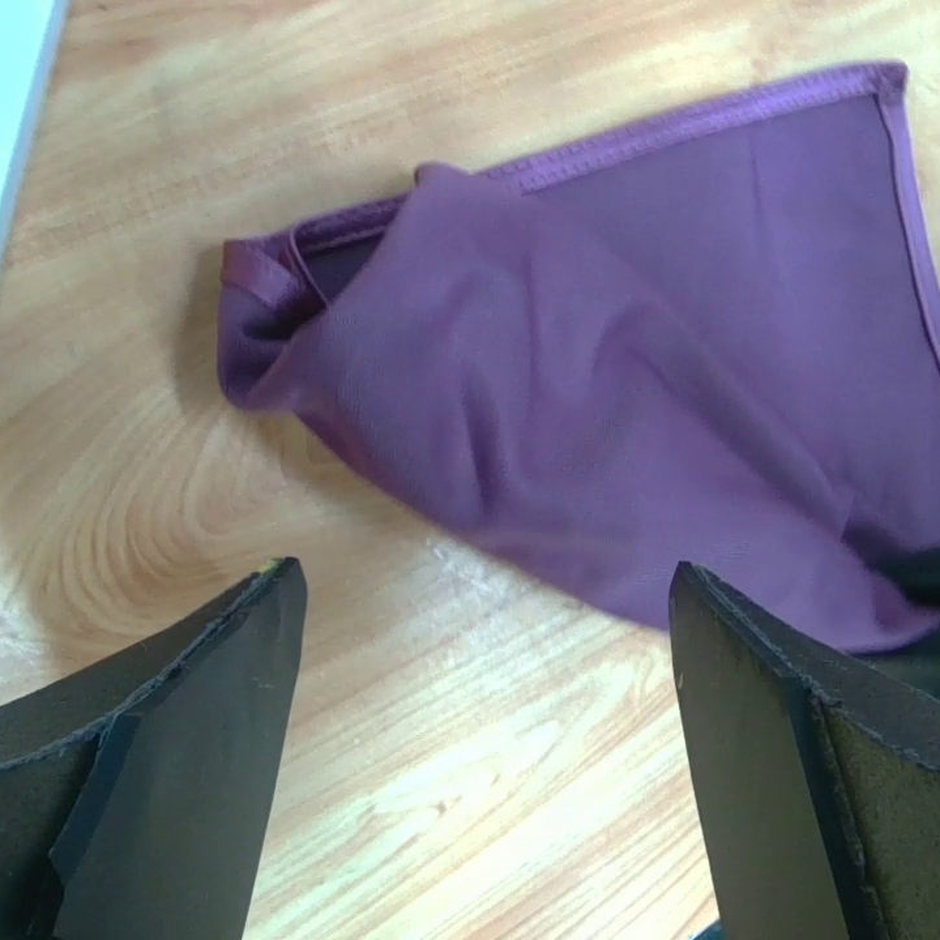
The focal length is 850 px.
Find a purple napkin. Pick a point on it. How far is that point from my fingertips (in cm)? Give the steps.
Where the fingertips would meet: at (486, 586), depth ≈ 14.9 cm
Purple napkin: at (610, 341), depth ≈ 20.2 cm
Ahead = object depth - fingertip depth = 20.2 - 14.9 = 5.3 cm
Right of the fingertips ≈ 2.9 cm
Down from the fingertips ≈ -5.1 cm
Distance = sqrt(ahead^2 + right^2 + down^2) = sqrt(5.3^2 + 2.9^2 + (-5.1)^2) = 7.9 cm
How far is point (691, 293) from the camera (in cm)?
22.5
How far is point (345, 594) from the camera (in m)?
0.19
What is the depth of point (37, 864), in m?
0.06
